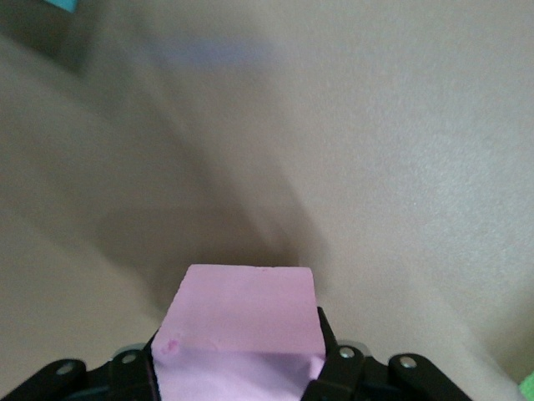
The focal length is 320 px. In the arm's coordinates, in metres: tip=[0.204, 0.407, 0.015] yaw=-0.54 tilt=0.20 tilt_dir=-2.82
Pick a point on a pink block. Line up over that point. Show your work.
Pink block: at (243, 309)
Going straight down, the gripper lands at: (247, 319)
Offset right in the picture ≈ 0.003 m
Offset up in the picture ≈ 0.022 m
Picture right, in the arm's axes = (cos(yaw), sin(yaw)) = (cos(-0.54), sin(-0.54)) = (0.858, -0.514)
Picture up, in the arm's axes = (-sin(yaw), cos(yaw)) = (0.514, 0.858)
Move = offset right × picture right + offset up × picture up = 0.003 × (0.858, -0.514) + 0.022 × (0.514, 0.858) = (0.014, 0.017) m
New position = tip + move = (0.204, 0.407) + (0.014, 0.017) = (0.218, 0.424) m
Length of the move = √(0.014² + 0.017²) = 0.022 m
Lined up before the move (within 0.02 m)? 0.022 ≥ 0.02, so no
